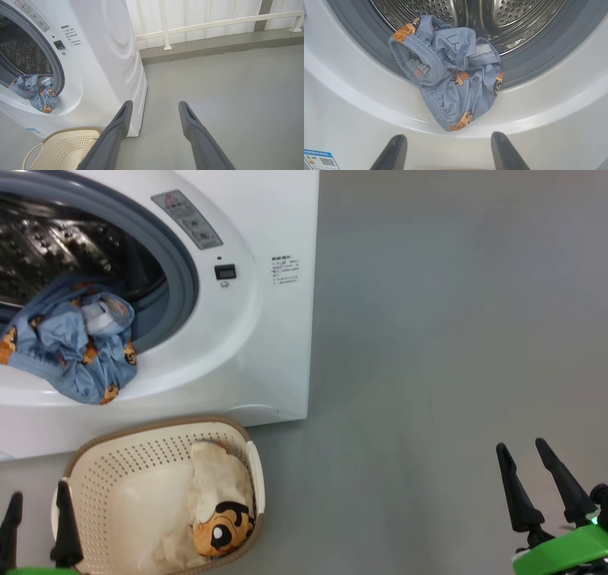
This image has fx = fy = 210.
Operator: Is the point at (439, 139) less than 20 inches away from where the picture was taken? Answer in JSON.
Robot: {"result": true}
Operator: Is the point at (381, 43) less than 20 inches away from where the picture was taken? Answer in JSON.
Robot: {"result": true}
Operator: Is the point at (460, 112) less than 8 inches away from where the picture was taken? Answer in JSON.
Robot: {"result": false}
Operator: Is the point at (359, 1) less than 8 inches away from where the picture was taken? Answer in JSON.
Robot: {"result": false}
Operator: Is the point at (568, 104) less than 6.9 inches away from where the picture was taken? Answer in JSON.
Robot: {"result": false}
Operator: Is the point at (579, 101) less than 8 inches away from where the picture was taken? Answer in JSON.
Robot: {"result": false}
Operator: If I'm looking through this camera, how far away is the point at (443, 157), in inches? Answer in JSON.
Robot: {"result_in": 15.1}
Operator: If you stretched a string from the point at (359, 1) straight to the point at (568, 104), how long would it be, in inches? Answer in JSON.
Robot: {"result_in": 12.6}
